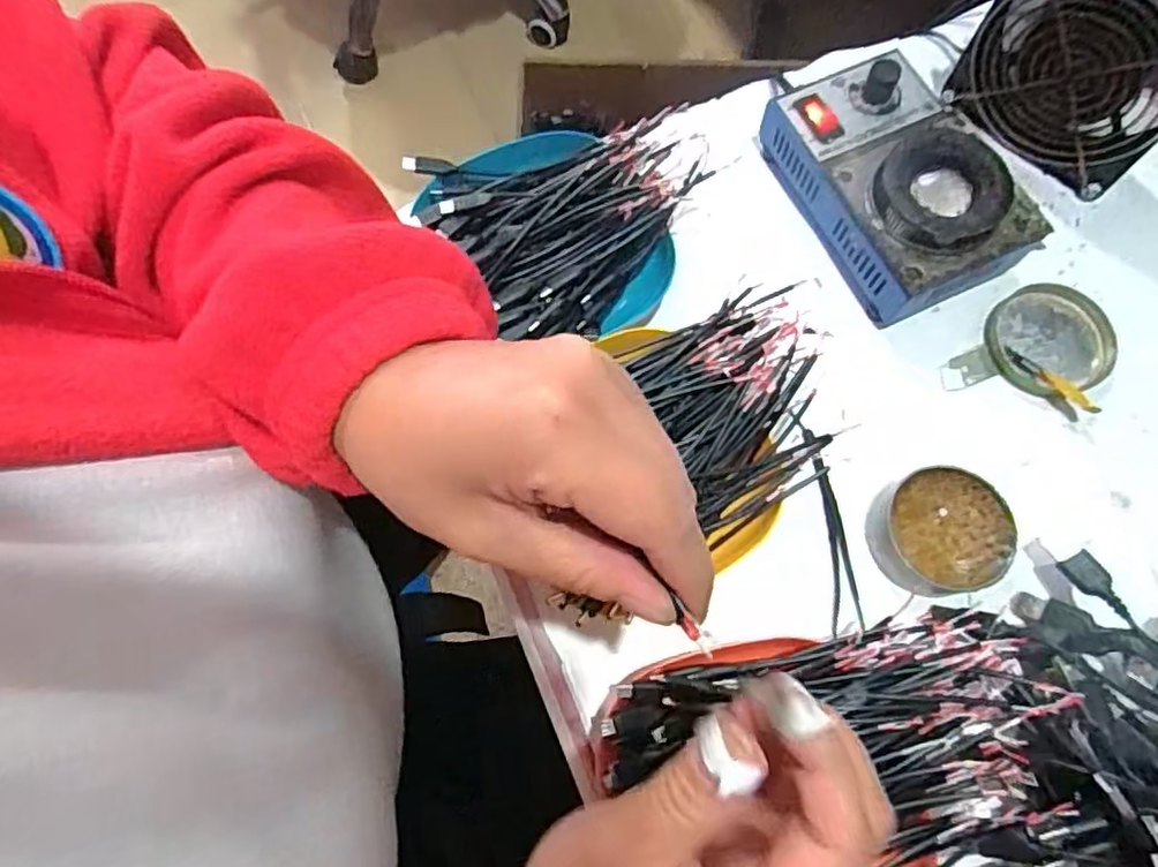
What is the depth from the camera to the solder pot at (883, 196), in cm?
42.8
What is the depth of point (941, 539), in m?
0.365
